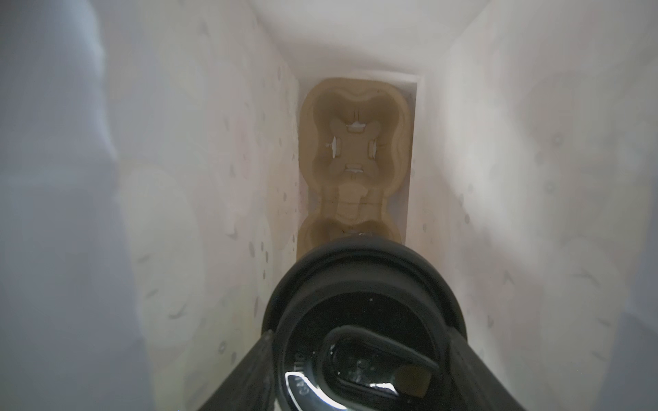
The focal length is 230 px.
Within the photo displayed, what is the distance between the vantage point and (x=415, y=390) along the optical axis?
8.3 cm

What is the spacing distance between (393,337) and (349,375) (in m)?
0.020

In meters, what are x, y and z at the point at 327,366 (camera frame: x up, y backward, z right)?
(-0.053, -0.083, -0.003)

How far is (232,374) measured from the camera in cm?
6.9

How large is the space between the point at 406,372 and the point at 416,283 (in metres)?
0.029

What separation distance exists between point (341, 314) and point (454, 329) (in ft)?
0.140

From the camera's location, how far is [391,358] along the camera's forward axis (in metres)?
0.083

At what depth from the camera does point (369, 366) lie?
71 mm

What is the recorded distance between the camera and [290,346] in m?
0.085

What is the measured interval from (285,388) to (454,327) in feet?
0.224

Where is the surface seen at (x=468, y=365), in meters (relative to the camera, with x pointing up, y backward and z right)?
(-0.045, -0.071, 0.041)

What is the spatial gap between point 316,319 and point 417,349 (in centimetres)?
3.8

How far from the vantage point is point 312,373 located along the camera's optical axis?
0.085 metres

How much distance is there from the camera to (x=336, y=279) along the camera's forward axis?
3.32 inches

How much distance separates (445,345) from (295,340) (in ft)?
0.175

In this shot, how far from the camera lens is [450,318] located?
92 millimetres

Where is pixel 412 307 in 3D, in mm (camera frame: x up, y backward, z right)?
(-32, -81, 27)

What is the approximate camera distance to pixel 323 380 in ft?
0.271
